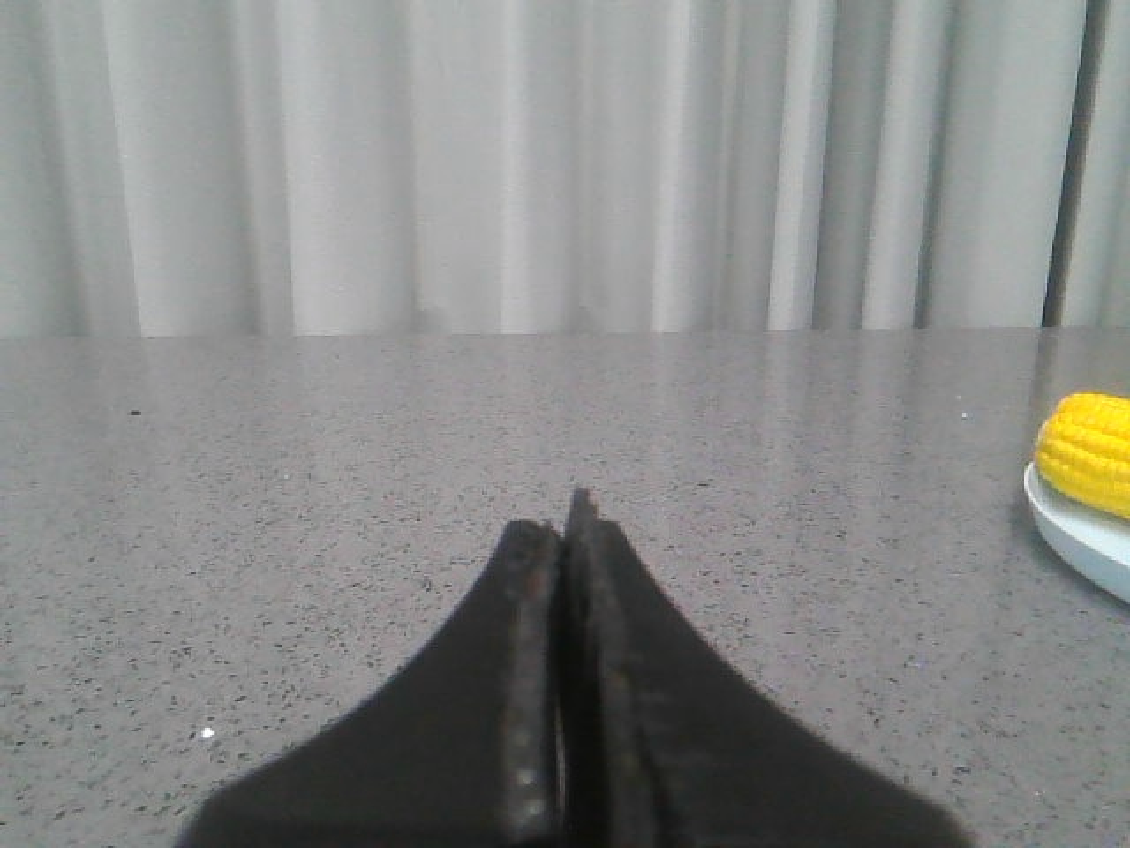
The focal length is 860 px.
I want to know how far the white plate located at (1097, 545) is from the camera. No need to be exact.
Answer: 33 cm
